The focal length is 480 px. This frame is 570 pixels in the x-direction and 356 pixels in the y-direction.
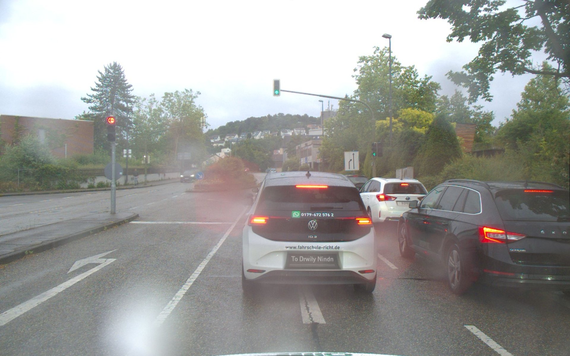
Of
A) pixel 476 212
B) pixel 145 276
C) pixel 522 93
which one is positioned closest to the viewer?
pixel 476 212

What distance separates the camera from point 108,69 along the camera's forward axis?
79.9 m

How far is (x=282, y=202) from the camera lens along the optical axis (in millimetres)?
5827

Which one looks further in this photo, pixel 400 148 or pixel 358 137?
pixel 358 137

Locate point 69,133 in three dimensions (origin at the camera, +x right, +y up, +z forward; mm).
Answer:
(-35242, 6413, 76767)

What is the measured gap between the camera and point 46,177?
133 feet

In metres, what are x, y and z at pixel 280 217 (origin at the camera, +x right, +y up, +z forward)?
(-0.11, -0.50, 5.84)

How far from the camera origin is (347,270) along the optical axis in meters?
5.69

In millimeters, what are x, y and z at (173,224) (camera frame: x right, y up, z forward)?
(-3531, -1416, 14560)

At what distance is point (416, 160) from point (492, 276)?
74.8 feet

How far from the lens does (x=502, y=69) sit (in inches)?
600

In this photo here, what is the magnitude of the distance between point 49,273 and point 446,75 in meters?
12.7

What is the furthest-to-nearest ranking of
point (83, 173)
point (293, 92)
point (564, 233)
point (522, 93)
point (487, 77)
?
point (522, 93)
point (83, 173)
point (293, 92)
point (487, 77)
point (564, 233)

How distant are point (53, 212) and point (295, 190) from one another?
1582cm

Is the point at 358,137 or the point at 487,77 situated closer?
the point at 487,77

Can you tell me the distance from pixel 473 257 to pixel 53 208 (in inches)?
785

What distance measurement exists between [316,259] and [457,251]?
79.2 inches

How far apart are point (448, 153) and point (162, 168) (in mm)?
48463

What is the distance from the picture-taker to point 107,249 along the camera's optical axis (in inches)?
380

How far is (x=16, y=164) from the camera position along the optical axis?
39.3 metres

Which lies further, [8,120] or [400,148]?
[8,120]

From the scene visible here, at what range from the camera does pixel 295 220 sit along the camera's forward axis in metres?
5.81

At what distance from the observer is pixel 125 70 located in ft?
261
